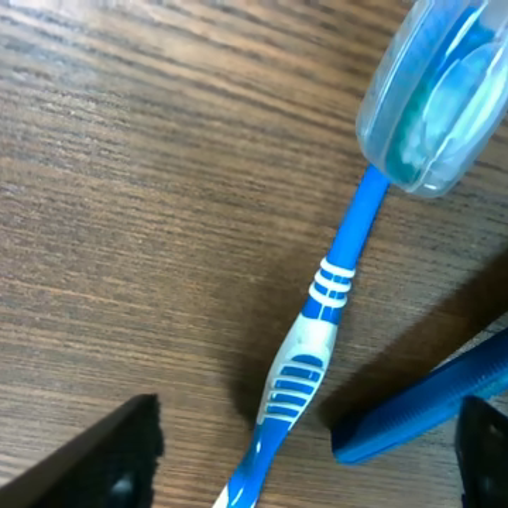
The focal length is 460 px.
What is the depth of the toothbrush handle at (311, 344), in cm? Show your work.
Real span ≈ 1.2 cm
Opposite edges: (288, 334), (330, 353)
Span in the image = √((330 − 288)² + (353 − 334)²) = 46 px
Depth = focal length × real span / span in the image = 460 × 1.2 / 46 = 12.0 cm
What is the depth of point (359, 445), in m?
0.13
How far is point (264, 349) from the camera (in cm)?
12.4
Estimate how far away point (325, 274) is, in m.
0.11
